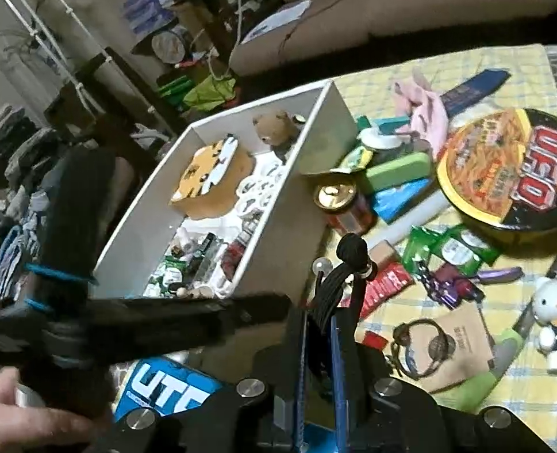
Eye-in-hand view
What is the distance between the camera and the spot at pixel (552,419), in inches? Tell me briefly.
The camera is 6.9 inches from the spot at pixel (552,419).
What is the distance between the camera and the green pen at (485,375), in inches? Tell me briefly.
The camera is 8.7 inches from the green pen at (485,375).
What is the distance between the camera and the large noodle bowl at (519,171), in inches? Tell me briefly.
The camera is 10.6 inches from the large noodle bowl at (519,171).
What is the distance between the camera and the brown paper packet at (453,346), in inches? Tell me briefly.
The camera is 9.8 inches from the brown paper packet at (453,346).
